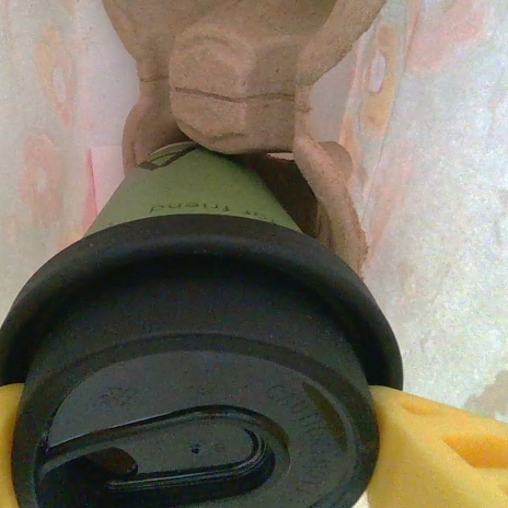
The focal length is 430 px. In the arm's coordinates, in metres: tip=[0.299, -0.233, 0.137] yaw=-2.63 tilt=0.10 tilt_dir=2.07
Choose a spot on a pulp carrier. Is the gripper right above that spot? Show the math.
Pulp carrier: pixel (241, 80)
Spot straight below the gripper: (197, 405)
Error right in the image ≈ 0.013 m
Error up in the image ≈ 0.056 m
Image right, in the arm's axes = (cos(yaw), sin(yaw)) = (cos(-2.63), sin(-2.63)) = (-0.872, -0.490)
Image up, in the arm's axes = (-sin(yaw), cos(yaw)) = (0.490, -0.872)
Move = error right × image right + error up × image up = 0.013 × (-0.872, -0.490) + 0.056 × (0.490, -0.872) = (0.016, -0.055) m
Goal = tip + move = (0.299, -0.233) + (0.016, -0.055) = (0.315, -0.288) m
Length of the move = √(0.016² + (-0.055)²) = 0.057 m
Lined up (within 0.02 m)? 0.057 ≥ 0.02, so no
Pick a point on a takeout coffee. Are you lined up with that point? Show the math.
Takeout coffee: pixel (197, 312)
Spot straight below the gripper: (197, 405)
Error right in the image ≈ 0.001 m
Error up in the image ≈ 0.033 m
Image right, in the arm's axes = (cos(yaw), sin(yaw)) = (cos(-2.63), sin(-2.63)) = (-0.872, -0.490)
Image up, in the arm's axes = (-sin(yaw), cos(yaw)) = (0.490, -0.872)
Move = error right × image right + error up × image up = 0.001 × (-0.872, -0.490) + 0.033 × (0.490, -0.872) = (0.015, -0.029) m
Goal = tip + move = (0.299, -0.233) + (0.015, -0.029) = (0.314, -0.262) m
Length of the move = √(0.015² + (-0.029)²) = 0.033 m
Lined up (within 0.02 m)? 0.033 ≥ 0.02, so no
